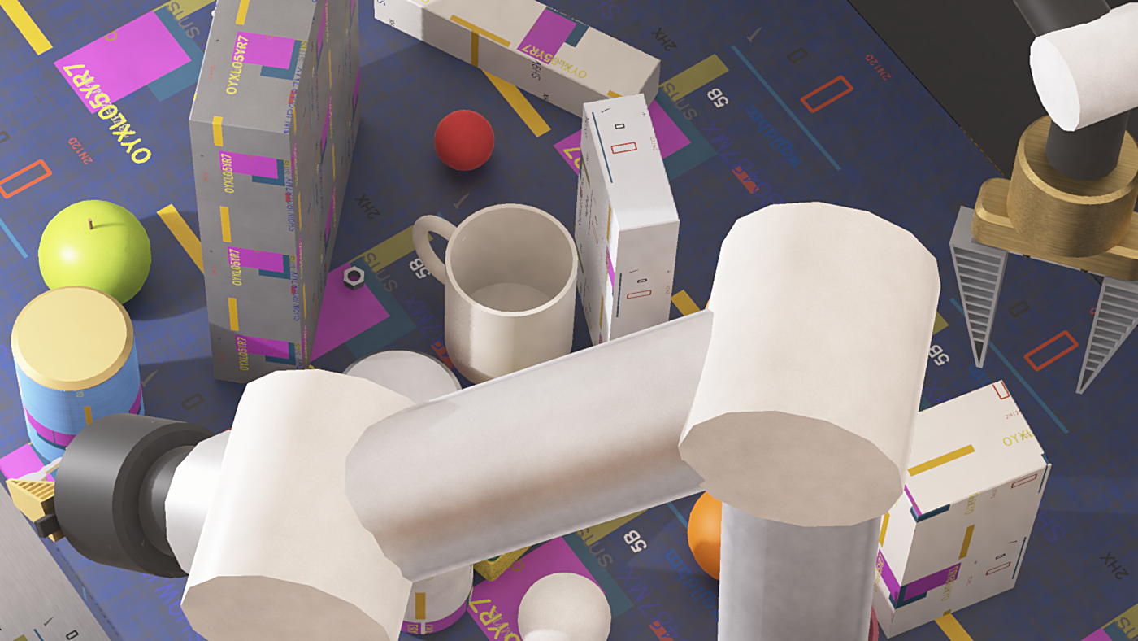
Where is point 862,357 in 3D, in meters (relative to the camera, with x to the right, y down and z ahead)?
(0.130, 0.016, 1.629)

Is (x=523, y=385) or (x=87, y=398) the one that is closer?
(x=523, y=385)

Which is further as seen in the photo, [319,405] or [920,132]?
[920,132]

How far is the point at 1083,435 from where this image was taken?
2341mm

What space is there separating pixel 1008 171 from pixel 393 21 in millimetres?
505

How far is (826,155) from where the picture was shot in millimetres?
2444

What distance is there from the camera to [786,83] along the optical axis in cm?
247.2

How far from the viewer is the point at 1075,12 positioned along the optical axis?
78.46 inches

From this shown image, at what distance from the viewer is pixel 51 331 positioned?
7.308 ft

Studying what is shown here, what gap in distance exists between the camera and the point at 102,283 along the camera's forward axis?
91.21 inches

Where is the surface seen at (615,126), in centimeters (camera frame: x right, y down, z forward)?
(2.8, -11.7, 221.8)

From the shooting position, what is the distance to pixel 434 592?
2.201 meters

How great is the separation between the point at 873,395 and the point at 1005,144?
1091 millimetres

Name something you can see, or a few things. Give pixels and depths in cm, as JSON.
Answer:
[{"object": "mug", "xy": [503, 288], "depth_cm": 237.8}, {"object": "box", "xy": [959, 510], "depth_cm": 214.2}]

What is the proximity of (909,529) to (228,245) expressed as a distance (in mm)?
440

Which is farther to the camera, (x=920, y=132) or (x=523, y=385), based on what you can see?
(x=920, y=132)

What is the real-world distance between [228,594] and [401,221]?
736mm

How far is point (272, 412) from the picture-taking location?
1.726 meters
